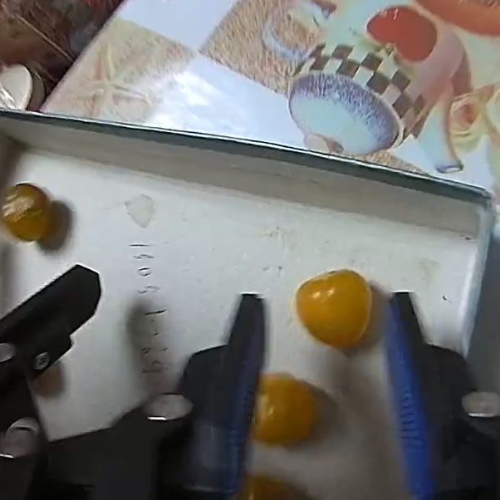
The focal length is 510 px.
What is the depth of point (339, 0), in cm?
19.0
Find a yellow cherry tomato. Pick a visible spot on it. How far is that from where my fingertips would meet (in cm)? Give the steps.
Where the fingertips would meet: pixel (326, 322), depth ≈ 12.9 cm
Yellow cherry tomato: pixel (332, 302), depth ≈ 13.5 cm
Ahead = object depth - fingertip depth = 13.5 - 12.9 = 0.6 cm
Right of the fingertips ≈ 0.2 cm
Down from the fingertips ≈ -0.4 cm
Straight-line distance = √(ahead² + right² + down²) = √(0.6² + 0.2² + (-0.4)²) = 0.7 cm
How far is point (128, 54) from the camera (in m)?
0.209
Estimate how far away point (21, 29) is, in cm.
38.8
